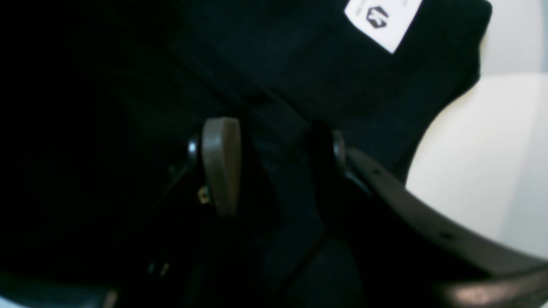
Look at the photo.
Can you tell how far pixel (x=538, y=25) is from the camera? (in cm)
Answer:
14.2
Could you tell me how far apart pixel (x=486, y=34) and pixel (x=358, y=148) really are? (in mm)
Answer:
111
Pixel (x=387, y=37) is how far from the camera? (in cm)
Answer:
12.0
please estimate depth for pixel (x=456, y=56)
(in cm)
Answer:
12.3
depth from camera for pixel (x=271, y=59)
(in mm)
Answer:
113
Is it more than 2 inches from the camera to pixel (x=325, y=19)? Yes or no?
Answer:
Yes.
